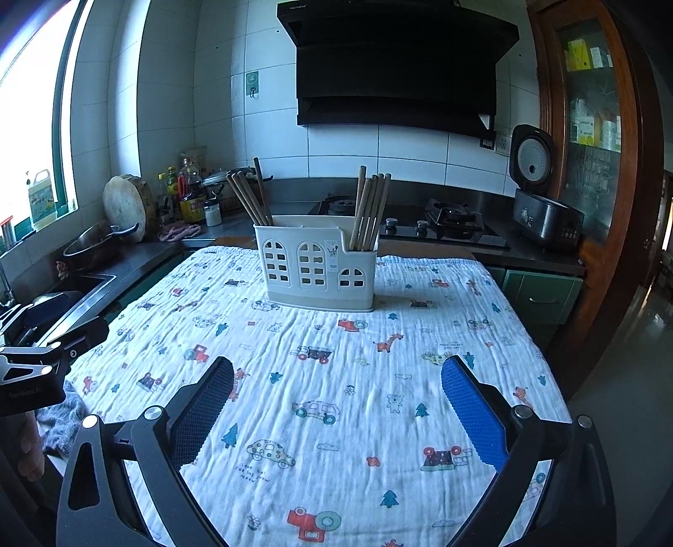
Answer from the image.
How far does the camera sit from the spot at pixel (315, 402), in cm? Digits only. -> 27.5
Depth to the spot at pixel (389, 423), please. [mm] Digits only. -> 248
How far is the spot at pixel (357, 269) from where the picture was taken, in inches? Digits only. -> 15.5
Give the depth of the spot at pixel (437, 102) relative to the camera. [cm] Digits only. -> 82.6
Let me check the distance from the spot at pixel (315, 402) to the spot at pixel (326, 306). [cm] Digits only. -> 18.6
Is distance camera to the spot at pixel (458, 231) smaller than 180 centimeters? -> yes
